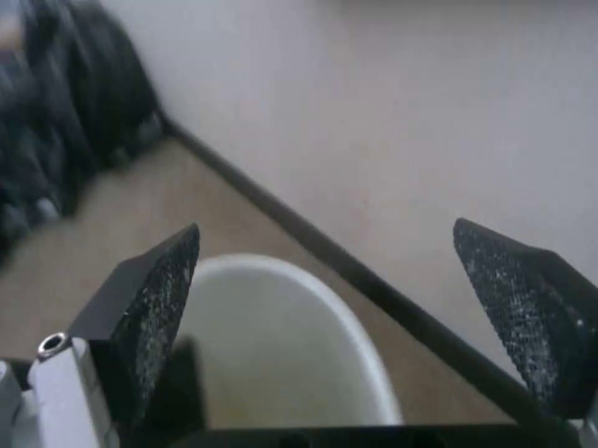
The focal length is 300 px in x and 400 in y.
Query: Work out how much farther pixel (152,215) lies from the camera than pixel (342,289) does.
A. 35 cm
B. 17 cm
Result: B. 17 cm
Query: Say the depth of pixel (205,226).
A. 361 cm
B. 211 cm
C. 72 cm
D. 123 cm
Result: C. 72 cm
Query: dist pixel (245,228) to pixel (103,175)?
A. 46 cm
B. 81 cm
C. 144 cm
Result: A. 46 cm
